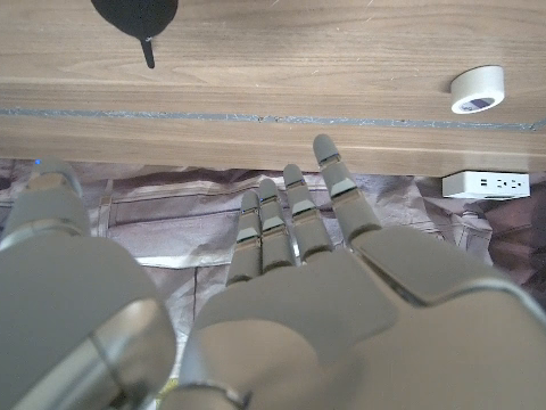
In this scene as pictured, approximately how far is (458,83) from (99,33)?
0.346 m

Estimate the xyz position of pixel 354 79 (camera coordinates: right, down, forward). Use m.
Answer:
(0.085, -0.122, 0.278)

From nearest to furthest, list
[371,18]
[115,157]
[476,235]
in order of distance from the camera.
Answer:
[371,18] < [115,157] < [476,235]

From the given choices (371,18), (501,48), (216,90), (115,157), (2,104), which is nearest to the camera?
(371,18)

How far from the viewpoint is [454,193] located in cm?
60.2

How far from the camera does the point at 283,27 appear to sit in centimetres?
21.3

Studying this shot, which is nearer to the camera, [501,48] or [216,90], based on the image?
[501,48]

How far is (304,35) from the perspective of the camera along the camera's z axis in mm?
222

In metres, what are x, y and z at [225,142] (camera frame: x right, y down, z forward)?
(-0.088, -0.104, 0.466)

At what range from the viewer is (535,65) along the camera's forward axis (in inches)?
10.01

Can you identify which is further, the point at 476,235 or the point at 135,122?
the point at 476,235

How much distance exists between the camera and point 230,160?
560 mm

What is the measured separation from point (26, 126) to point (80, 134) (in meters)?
0.080

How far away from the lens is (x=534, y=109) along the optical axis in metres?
0.329

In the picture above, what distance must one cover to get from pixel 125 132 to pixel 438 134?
509 millimetres

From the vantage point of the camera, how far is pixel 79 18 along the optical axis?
20.7 cm

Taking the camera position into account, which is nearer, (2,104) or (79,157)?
(2,104)

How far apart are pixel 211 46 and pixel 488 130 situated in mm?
396

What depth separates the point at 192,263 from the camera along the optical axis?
58.7 cm

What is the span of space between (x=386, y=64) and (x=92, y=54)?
0.289m

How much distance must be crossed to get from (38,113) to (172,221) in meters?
0.289

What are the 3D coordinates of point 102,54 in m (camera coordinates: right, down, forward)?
(-0.170, -0.138, 0.248)

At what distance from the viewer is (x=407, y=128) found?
0.384 meters
